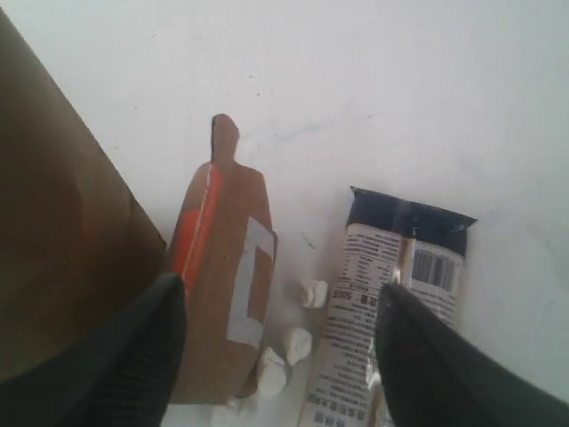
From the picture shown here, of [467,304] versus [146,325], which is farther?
[467,304]

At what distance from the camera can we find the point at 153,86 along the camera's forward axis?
44.0cm

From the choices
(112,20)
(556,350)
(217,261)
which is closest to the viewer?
(217,261)

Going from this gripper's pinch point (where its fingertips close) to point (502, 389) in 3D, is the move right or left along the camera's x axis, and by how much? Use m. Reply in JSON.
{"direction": "right", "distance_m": 0.036}

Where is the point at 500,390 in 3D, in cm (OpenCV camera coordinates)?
(3.5, 3.2, 7.1)

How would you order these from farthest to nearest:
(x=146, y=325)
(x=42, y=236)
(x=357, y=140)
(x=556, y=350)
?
(x=357, y=140) > (x=556, y=350) > (x=42, y=236) > (x=146, y=325)

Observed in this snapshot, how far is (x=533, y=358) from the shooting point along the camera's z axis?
31.6 cm

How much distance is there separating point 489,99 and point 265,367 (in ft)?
1.026

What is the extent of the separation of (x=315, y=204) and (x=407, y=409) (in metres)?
0.282

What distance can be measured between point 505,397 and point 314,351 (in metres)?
0.267

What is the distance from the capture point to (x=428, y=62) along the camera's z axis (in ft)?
1.430

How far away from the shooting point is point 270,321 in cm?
33.4

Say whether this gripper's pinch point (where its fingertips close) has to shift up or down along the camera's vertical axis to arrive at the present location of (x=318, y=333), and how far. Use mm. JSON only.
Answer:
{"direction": "down", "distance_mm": 71}

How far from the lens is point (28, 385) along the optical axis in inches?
2.64

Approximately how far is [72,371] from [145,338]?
0.058 feet

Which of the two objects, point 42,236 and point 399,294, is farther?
point 42,236

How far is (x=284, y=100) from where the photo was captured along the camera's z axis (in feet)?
1.392

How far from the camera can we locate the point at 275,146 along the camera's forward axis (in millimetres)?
402

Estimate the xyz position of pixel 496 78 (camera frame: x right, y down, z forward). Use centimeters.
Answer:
(20.4, -11.2, 42.4)

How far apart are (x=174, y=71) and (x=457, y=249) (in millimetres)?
315

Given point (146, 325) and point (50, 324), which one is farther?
point (50, 324)

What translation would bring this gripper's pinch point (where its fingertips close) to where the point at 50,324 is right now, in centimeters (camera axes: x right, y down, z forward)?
(-9.9, 2.3, 6.9)

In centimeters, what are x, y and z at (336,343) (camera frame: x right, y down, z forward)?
(3.6, 10.2, 30.1)

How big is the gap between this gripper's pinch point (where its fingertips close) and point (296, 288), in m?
0.228

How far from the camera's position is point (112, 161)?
404 mm

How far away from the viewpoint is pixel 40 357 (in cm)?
18.7

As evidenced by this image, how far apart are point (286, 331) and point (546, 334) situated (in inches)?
7.45
